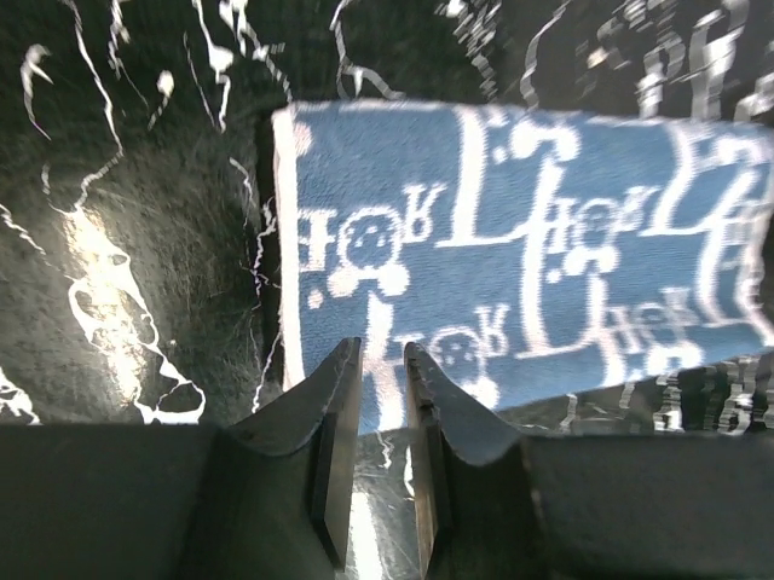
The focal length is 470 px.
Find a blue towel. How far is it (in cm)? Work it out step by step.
Location: (560, 253)
Edge pixels: (521, 109), (532, 400)
Apparent span = √((532 − 521)² + (400 − 109)²) = 291 px
Physical span ≈ 12.5 cm
Depth = focal length × physical span ÷ apparent span = 470 × 12.5 ÷ 291 = 20.2 cm
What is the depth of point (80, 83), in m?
0.16
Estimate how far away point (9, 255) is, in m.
0.16
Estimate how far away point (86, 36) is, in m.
0.15
